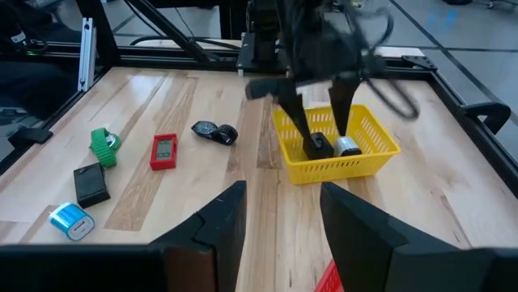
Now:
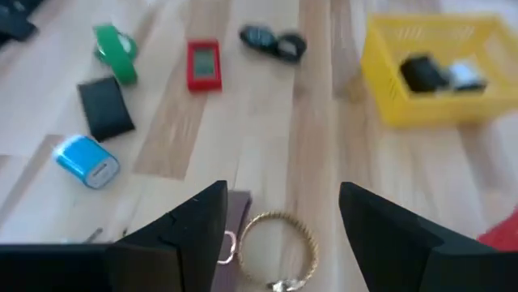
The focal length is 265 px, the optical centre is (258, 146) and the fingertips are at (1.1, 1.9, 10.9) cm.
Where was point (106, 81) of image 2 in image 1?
[93, 166]
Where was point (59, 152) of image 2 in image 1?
[53, 214]
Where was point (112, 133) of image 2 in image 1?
[92, 202]
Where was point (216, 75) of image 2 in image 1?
[171, 157]
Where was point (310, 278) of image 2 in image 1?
out of view
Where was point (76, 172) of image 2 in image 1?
[62, 227]
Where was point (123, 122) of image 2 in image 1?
[102, 194]
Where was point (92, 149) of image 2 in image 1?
[76, 211]
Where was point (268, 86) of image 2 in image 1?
[210, 162]
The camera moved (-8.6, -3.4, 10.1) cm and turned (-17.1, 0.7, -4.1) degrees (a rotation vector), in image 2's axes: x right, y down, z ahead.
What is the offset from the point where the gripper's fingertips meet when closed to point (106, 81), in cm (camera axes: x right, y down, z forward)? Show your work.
In image 1: (93, 166)
Lens distortion: small
Without the rotation = (93, 166) rotated by (17.1, -0.7, 4.1) degrees = (85, 73)
Disparity in x = 85 - 106 = -21 px
Pixels from centre = 85 - 258 = -173 px
Depth = (focal length * move right - pixels from centre * move ahead) / disparity = (265 * (-8.6) - (-173) * 10.1) / (-21) = (-2279 - (-1747.3)) / (-21) = -531.7 / (-21) = 25.3 cm
Right of the camera ~ -14.7 cm
Down from the camera ~ -6.3 cm
Offset = (right, down, depth) - fingertips = (-14.7, -6.3, 25.3) - (1.1, 1.9, 10.9) = (-15.8, -8.2, 14.4) cm
Between the fingers? no
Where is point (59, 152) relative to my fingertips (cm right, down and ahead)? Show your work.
In image 1: (53, 214)
Lens distortion: small
Without the rotation = (53, 214) rotated by (17.1, -0.7, 4.1) degrees = (51, 119)
Disparity in y = 119 - 152 = -33 px
Pixels from centre = 119 - 146 = -27 px
Depth = (focal length * move down - pixels from centre * move ahead) / disparity = (265 * (-3.4) - (-27) * 10.1) / (-33) = (-901 - (-272.7)) / (-33) = -628.3 / (-33) = 19.0 cm
Right of the camera = (x - centre x) * depth / focal length = (59 - 258) * 19.0 / 265 = -14.3 cm
Down from the camera = (y - centre y) * depth / focal length = (152 - 146) * 19.0 / 265 = 0.4 cm
Offset = (right, down, depth) - fingertips = (-14.3, 0.4, 19.0) - (1.1, 1.9, 10.9) = (-15.4, -1.5, 8.1) cm
Between the fingers? no
